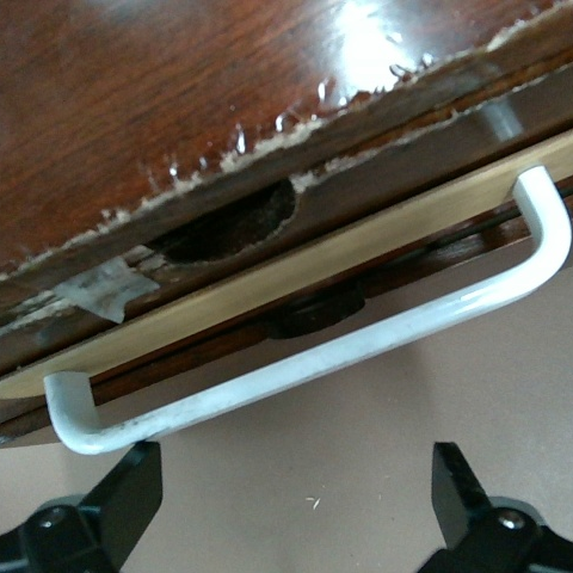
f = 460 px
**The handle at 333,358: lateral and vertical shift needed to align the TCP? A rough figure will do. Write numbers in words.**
one centimetre to the right, five centimetres up

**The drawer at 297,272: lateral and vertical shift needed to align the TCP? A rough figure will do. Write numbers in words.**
zero centimetres to the right, seven centimetres up

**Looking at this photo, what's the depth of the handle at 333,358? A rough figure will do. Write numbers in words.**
twelve centimetres

